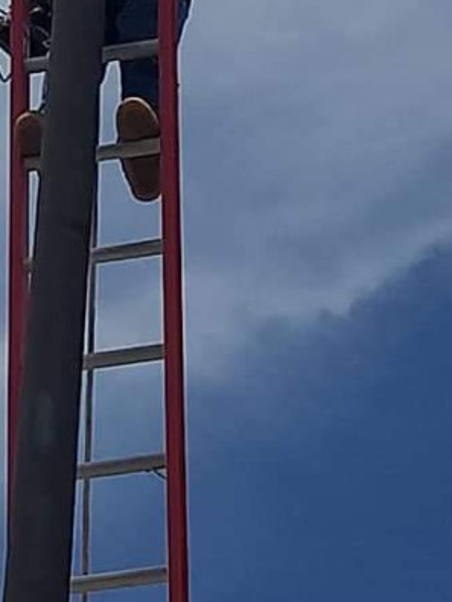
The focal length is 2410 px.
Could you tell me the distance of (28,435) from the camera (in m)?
6.27

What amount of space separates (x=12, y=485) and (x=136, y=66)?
102 inches

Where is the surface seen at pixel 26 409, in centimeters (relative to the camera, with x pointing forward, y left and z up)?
(632, 52, -28)

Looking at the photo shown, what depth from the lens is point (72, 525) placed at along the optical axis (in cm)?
622

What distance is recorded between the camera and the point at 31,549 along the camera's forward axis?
20.0 ft

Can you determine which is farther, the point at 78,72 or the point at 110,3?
the point at 110,3

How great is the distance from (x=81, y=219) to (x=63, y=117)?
0.33m

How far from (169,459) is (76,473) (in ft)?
1.00

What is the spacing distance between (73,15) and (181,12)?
1792 mm

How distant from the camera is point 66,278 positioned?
6.52 metres

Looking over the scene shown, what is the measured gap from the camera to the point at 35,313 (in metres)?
6.50

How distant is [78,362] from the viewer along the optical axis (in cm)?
646

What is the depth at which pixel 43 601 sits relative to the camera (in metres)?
6.02

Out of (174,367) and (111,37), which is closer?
(174,367)

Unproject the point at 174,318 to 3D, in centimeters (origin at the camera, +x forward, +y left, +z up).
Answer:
(714, 15, -5)

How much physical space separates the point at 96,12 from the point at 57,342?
42.8 inches

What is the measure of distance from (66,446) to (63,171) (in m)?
0.84

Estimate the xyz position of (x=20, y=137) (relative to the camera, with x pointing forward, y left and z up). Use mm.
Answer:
(7516, 641, 511)

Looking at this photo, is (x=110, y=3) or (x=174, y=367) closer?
(x=174, y=367)

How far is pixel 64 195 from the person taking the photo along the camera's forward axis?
6.63 m

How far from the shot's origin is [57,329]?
6.45m
